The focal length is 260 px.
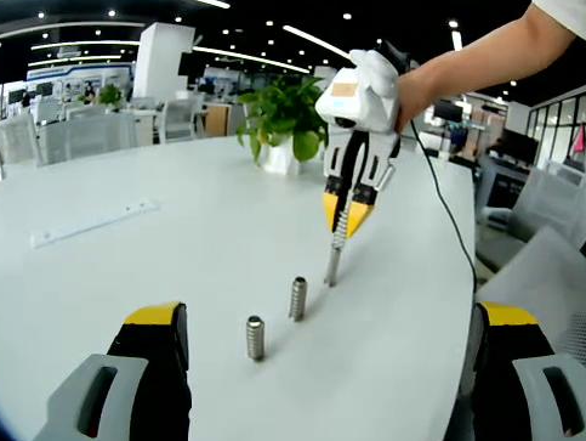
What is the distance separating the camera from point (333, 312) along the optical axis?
0.298 meters

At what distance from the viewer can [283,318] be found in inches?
11.10

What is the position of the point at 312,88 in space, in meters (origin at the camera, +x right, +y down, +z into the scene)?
(0.046, -0.362, 0.640)

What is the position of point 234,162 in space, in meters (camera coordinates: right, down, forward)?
(-0.201, -0.194, 0.846)

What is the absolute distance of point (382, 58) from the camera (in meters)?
0.187

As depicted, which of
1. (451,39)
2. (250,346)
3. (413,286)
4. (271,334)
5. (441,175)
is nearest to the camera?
(250,346)

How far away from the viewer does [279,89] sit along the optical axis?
677 millimetres

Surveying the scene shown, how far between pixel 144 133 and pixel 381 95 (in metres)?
2.820

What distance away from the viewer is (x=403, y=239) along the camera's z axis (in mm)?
479

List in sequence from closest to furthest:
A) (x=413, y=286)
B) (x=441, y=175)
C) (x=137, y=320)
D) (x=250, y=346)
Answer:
(x=137, y=320) < (x=250, y=346) < (x=413, y=286) < (x=441, y=175)

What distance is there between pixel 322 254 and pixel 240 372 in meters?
0.242

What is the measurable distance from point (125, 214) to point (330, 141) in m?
0.417

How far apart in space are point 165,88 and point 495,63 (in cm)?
589.0

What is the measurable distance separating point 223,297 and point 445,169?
140.6cm

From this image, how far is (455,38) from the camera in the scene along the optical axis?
2.967m

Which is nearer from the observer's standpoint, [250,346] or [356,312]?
[250,346]

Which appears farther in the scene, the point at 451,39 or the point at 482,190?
the point at 451,39

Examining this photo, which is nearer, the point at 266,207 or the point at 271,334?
the point at 271,334

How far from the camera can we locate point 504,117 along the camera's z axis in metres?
4.215

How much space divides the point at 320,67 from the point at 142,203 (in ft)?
18.870

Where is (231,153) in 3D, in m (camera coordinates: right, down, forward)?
(-0.244, -0.254, 0.959)

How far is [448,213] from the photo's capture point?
2.116 ft

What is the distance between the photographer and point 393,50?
1.528 metres
